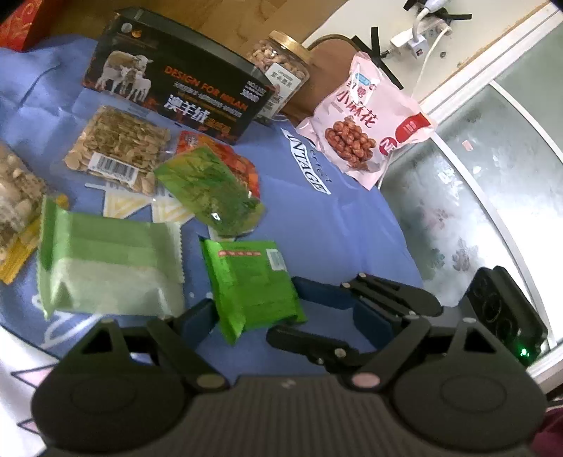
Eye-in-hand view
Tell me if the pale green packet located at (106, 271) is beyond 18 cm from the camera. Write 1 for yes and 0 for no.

0

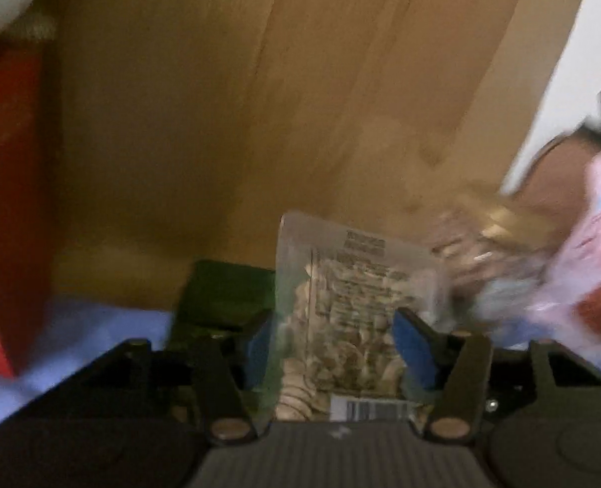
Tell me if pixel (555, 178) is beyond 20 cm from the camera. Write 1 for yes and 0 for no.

1

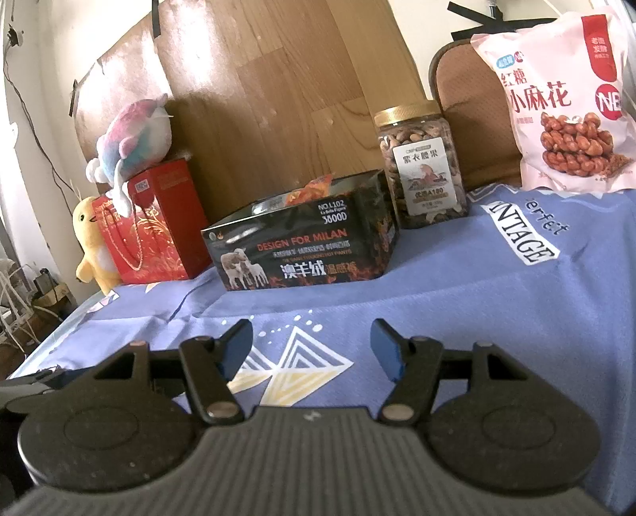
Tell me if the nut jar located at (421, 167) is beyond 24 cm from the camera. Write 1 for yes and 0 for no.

1

